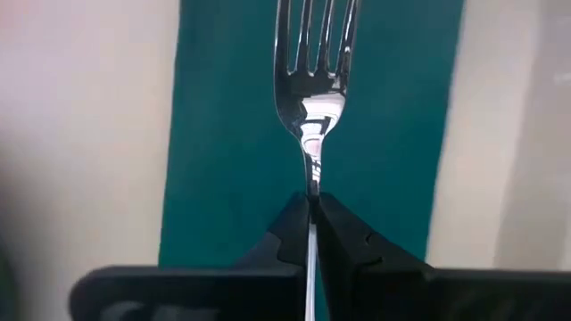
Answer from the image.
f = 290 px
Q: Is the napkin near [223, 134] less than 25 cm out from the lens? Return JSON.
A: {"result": true}
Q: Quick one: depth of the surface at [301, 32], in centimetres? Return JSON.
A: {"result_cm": 9.9}
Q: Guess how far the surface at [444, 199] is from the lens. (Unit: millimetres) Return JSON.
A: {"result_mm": 139}
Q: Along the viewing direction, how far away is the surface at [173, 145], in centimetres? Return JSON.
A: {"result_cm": 13.2}
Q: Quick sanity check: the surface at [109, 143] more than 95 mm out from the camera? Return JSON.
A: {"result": true}
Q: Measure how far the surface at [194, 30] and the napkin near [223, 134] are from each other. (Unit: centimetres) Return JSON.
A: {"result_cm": 4.9}
